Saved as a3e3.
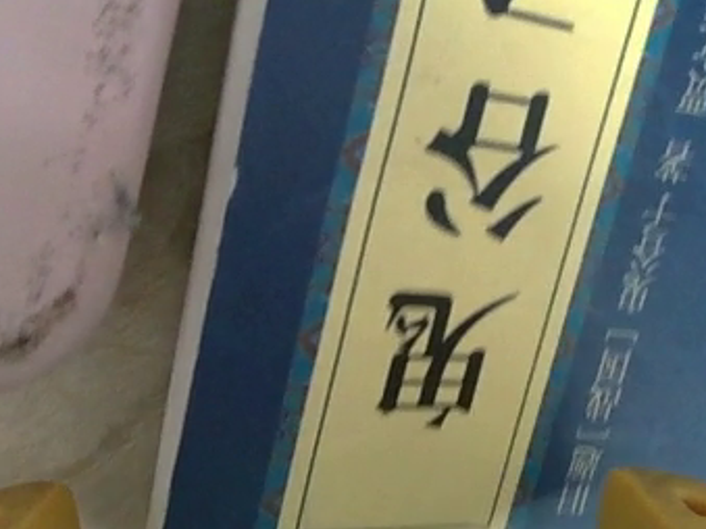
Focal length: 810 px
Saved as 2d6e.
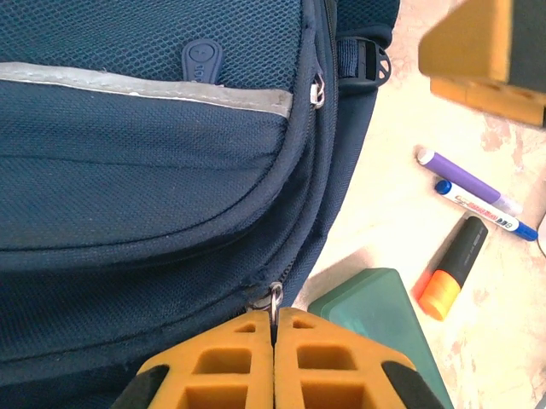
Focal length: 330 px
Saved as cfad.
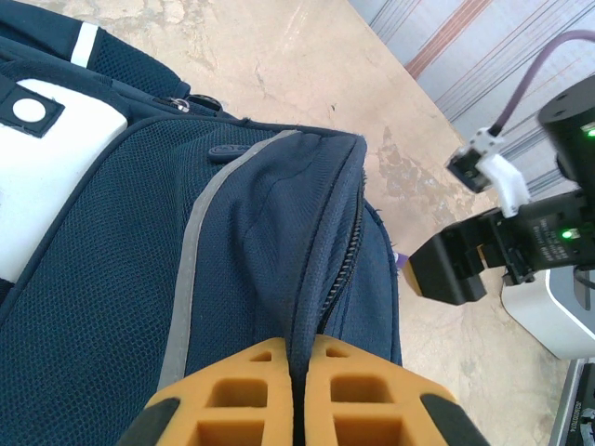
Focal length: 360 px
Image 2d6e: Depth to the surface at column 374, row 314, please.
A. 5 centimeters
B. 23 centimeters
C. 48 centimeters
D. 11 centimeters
B.
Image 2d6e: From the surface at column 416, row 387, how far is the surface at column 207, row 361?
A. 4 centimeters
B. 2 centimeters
A.
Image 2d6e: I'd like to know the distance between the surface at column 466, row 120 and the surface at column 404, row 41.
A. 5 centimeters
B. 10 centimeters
B.
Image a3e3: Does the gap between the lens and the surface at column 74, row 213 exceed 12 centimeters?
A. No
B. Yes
A.
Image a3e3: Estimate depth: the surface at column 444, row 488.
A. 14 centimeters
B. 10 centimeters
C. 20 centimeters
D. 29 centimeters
B.
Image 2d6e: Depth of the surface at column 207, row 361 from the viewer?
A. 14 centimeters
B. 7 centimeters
B.
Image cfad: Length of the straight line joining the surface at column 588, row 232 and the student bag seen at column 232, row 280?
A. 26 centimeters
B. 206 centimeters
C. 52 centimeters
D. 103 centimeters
A.
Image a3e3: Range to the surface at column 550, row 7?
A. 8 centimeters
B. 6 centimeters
A.
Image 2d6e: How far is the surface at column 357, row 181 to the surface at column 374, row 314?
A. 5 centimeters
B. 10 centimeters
B.
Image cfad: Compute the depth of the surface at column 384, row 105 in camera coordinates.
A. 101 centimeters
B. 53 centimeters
B.
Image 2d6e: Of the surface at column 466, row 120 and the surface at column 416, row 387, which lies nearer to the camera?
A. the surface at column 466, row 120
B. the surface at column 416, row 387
B.
